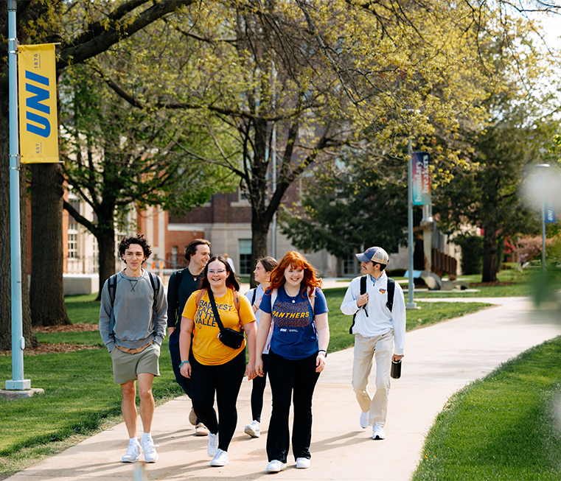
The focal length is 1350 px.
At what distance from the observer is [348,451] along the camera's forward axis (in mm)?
11586

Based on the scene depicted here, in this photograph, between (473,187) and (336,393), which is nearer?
(336,393)

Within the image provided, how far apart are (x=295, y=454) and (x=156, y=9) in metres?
14.1

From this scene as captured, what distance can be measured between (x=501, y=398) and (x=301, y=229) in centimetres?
5731

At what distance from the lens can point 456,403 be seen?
48.6 feet

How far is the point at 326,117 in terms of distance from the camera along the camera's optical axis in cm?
3181

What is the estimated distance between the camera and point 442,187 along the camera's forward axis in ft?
205

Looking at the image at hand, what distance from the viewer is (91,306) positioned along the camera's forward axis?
158 feet

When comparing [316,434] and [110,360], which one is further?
[110,360]

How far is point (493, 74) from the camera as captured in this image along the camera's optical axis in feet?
103

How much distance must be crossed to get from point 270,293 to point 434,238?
4949 centimetres

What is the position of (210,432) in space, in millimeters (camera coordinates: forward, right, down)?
(11562, -602, 1648)

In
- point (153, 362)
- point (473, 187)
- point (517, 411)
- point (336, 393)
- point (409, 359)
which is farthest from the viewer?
point (473, 187)

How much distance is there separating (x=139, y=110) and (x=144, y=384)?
23.3 metres

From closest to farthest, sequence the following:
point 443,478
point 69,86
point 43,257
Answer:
point 443,478 → point 43,257 → point 69,86

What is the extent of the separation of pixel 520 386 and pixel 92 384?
580 centimetres

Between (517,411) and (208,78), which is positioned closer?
(517,411)

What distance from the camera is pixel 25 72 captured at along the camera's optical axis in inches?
691

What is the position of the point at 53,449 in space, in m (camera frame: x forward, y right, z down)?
(11.83, -2.00, 1.84)

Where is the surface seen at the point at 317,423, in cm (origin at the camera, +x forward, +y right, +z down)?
(1379, 38, 187)

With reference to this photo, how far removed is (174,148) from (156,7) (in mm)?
23800

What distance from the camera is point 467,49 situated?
28453mm

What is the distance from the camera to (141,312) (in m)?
11.4
